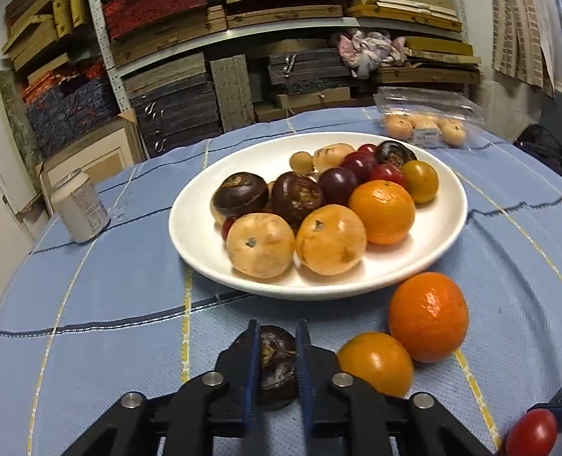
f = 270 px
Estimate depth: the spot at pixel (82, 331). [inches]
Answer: 6.7 in
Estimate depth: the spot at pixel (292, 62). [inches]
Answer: 42.7 in
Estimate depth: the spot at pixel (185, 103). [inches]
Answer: 43.5 in
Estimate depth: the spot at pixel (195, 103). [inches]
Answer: 44.1 in
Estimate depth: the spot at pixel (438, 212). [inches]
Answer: 7.7 in
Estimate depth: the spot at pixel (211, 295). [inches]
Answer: 7.2 in
